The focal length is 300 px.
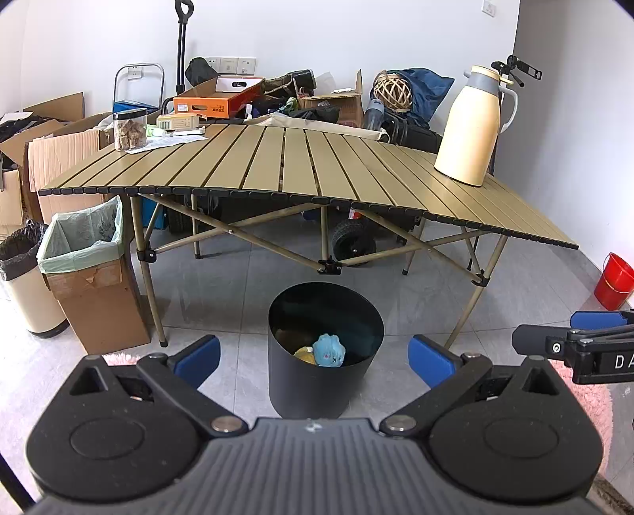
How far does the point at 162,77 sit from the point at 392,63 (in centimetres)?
115.6

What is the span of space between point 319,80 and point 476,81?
78.9cm

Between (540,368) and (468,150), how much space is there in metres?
0.706

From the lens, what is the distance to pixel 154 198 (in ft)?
1.585

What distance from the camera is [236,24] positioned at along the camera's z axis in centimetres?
103.1

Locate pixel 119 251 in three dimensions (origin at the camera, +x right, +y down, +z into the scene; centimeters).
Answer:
(-42.5, -2.9, 54.1)

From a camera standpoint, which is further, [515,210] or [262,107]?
[262,107]

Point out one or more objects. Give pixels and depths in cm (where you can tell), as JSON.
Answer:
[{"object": "black liner", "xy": [20, 260]}, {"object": "pale green bag", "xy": [84, 257], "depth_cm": 48.9}, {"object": "yellowish scrap", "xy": [304, 353]}, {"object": "black trash bin", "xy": [325, 357], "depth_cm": 64.2}, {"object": "clear jar", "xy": [129, 131]}, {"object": "slatted folding table", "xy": [301, 170], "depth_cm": 52.6}]

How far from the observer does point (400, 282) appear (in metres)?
1.133

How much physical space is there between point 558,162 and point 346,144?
2.307m

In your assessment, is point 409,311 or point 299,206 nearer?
point 299,206

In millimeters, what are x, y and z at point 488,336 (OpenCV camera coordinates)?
(638, 266, 939)

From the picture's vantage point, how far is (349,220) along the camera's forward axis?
1.145 meters

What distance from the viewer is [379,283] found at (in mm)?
1112

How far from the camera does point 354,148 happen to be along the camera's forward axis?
0.746m

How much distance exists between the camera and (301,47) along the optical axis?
3.745ft

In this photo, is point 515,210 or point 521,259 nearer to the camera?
point 515,210

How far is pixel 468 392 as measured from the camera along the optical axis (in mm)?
71
